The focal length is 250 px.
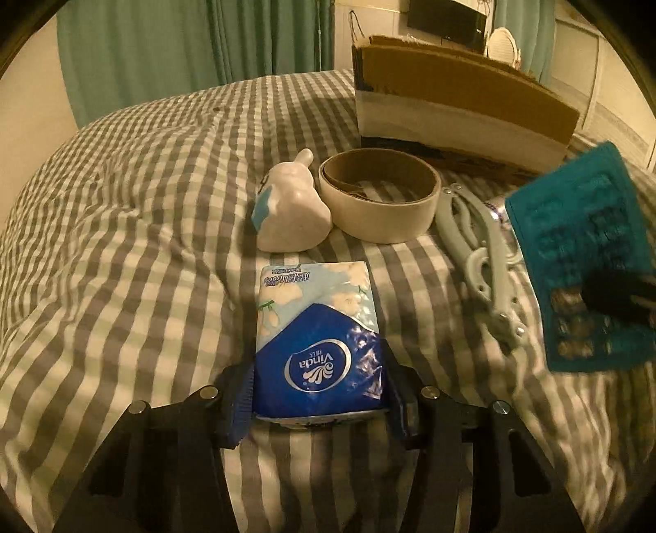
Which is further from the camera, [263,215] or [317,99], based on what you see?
[317,99]

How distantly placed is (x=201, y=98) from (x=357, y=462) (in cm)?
55.6

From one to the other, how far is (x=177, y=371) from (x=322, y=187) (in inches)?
5.35

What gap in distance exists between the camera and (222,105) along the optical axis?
29.4cm

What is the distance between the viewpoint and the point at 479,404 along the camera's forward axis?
0.098m

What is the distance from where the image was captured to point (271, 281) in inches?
4.59

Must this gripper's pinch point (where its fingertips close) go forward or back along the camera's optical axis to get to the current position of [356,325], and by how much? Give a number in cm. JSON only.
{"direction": "back", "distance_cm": 3.0}

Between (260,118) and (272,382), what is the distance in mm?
304

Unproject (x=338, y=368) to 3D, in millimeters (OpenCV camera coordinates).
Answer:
(8, 33, 91)

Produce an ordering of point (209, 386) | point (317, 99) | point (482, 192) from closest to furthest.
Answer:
point (209, 386)
point (482, 192)
point (317, 99)

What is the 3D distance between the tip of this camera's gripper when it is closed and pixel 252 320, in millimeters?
38

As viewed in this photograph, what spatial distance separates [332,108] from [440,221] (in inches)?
8.98

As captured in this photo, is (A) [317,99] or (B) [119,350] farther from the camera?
(A) [317,99]

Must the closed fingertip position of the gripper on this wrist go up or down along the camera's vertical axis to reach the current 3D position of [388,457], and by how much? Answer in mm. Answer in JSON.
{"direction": "down", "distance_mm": 44}

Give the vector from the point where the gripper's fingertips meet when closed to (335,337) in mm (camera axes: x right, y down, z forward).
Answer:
(7, -13, -33)

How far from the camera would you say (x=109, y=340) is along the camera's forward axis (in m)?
0.084

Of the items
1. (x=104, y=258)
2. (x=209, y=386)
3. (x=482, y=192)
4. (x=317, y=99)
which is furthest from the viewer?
(x=317, y=99)

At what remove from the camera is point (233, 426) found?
0.067 m

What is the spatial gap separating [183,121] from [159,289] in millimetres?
331

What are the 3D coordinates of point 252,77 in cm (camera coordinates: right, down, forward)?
(-53.4, -166.0, 151.9)

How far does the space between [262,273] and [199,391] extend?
0.214 feet

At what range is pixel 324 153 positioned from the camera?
0.712 feet

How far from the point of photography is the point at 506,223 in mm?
164

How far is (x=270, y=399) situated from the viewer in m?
0.087

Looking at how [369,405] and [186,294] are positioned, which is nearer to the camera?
[369,405]

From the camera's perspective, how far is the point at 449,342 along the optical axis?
0.120 metres

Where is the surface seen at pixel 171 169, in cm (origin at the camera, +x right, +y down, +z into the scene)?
(-11.3, -8.7, 15.8)
